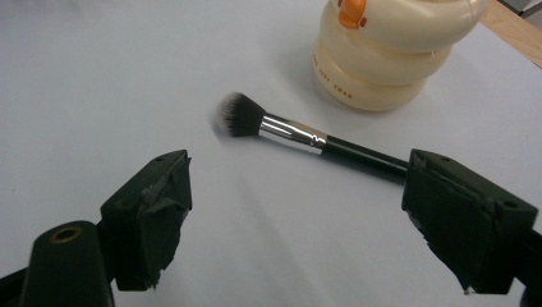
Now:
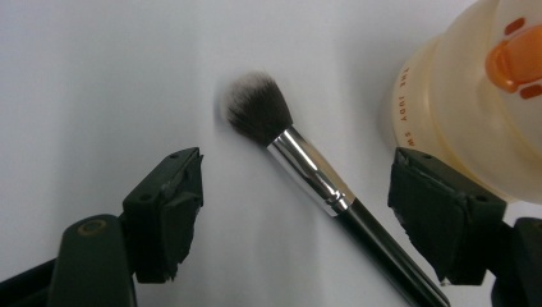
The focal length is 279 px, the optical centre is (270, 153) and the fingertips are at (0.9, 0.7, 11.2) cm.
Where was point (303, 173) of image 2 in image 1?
[287, 136]
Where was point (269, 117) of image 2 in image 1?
[250, 112]
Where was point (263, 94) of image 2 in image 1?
[241, 100]
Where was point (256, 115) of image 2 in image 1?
[242, 114]
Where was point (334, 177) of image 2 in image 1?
[308, 128]
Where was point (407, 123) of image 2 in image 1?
[331, 81]
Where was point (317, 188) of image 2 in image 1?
[301, 141]
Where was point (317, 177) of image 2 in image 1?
[297, 131]
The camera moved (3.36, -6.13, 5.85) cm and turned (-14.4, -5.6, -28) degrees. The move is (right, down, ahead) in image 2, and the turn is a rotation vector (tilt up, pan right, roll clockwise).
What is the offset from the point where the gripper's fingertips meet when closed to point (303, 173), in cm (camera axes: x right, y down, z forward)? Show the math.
Same point in image 1: (287, 136)
Lens distortion: small
Without the rotation = (287, 136) rotated by (14.4, 5.6, 28) degrees = (339, 83)
Parallax in y = 83 - 173 = -90 px
Pixels from centre = 83 - 153 = -70 px
Depth = (focal length × move down - pixels from centre × move ahead) / parallax = (279 × (-6.13) - (-70) × 5.85) / (-90) = (-1710.27 - (-409.5)) / (-90) = -1300.77 / (-90) = 14.5 cm
Right of the camera = (x - centre x) × depth / focal length = (303 - 270) × 14.5 / 279 = 1.7 cm
Down from the camera = (y - centre y) × depth / focal length = (173 - 153) × 14.5 / 279 = 1.0 cm
Offset = (right, down, depth) - fingertips = (1.7, 1.0, 14.5) - (0.9, 0.7, 11.2) = (0.8, 0.3, 3.3) cm
Between the fingers? no
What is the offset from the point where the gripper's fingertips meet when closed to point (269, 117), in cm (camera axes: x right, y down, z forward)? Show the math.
Same point in image 1: (250, 112)
Lens distortion: small
Without the rotation = (250, 112) rotated by (14.4, 5.6, 28) degrees = (317, 40)
Parallax in y = 40 - 117 = -77 px
Pixels from centre = 40 - 153 = -113 px
Depth = (focal length × move down - pixels from centre × move ahead) / parallax = (279 × (-6.13) - (-113) × 5.85) / (-77) = (-1710.27 - (-661.05)) / (-77) = -1049.22 / (-77) = 13.6 cm
Right of the camera = (x - centre x) × depth / focal length = (269 - 270) × 13.6 / 279 = 0.0 cm
Down from the camera = (y - centre y) × depth / focal length = (117 - 153) × 13.6 / 279 = -1.8 cm
Offset = (right, down, depth) - fingertips = (0.0, -1.8, 13.6) - (0.9, 0.7, 11.2) = (-0.9, -2.5, 2.4) cm
Between the fingers? no
